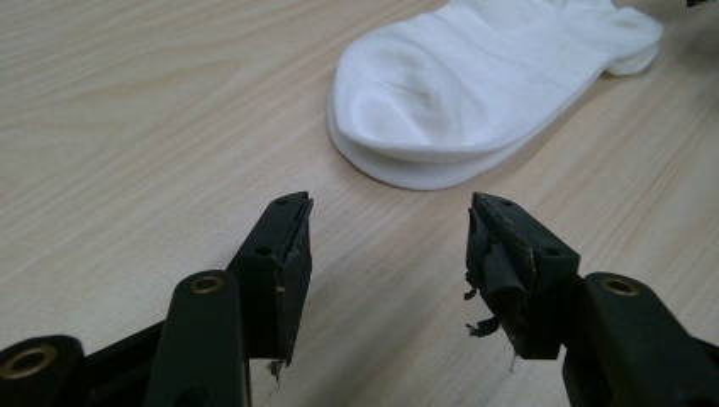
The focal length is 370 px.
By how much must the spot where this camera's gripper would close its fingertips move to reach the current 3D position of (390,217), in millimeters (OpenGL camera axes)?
(2, 2, -20)

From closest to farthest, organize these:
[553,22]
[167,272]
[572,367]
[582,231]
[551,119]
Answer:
[572,367] → [167,272] → [582,231] → [551,119] → [553,22]

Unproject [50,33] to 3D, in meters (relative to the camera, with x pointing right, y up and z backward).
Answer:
(-0.138, 0.076, -0.163)

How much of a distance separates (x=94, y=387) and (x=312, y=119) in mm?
116

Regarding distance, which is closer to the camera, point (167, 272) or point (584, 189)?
point (167, 272)

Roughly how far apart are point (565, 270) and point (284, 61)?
145 mm

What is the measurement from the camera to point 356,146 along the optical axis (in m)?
0.146

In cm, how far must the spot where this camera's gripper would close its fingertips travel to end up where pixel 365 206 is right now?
2.4

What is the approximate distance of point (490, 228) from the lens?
0.287ft

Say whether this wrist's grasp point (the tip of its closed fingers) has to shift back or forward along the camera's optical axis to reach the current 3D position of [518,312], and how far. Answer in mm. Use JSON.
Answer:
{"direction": "back", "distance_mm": 41}

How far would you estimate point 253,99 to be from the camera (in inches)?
6.10

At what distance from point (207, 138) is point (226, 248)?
0.048m

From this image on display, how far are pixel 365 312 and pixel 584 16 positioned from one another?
0.661 ft

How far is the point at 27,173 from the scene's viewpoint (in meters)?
0.128

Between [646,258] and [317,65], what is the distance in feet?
0.508

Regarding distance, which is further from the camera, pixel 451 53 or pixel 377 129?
pixel 451 53

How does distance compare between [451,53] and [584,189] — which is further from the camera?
[451,53]

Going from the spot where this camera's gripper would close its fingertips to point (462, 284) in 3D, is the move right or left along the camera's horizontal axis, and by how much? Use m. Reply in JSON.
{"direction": "right", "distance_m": 0.025}

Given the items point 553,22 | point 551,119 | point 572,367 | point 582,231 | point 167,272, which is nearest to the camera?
point 572,367

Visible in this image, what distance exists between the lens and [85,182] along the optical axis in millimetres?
129

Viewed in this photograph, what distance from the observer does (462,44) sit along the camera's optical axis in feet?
0.569

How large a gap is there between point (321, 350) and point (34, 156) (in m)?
0.124

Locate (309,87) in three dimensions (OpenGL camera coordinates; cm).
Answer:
(-2.2, 5.1, -16.1)

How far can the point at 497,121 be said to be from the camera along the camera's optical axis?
0.513 feet

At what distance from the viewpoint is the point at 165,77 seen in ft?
0.512

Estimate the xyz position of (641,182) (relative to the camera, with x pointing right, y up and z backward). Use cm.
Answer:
(11.8, 0.9, -15.3)

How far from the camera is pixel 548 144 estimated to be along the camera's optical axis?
0.519ft
